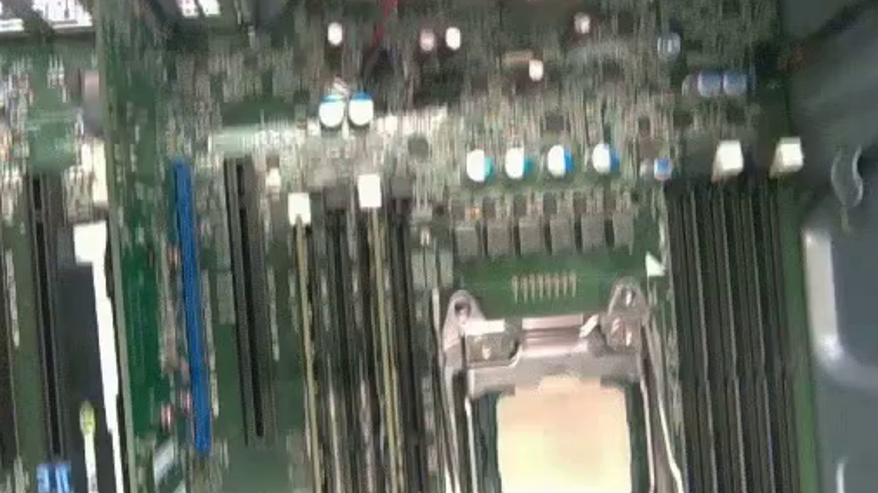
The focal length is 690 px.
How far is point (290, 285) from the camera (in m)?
0.22
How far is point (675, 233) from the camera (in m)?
0.23
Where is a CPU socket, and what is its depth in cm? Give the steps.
Pixel: (556, 446)
Endpoints: (440, 447), (668, 432)
Apparent size = sqrt((668 - 440)**2 + (447 - 432)**2) = 228 px
True size ~ 7.6 cm
Depth = focal length * true size / apparent size = 690 * 7.6 / 228 = 23.0 cm
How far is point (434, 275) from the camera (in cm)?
22.4
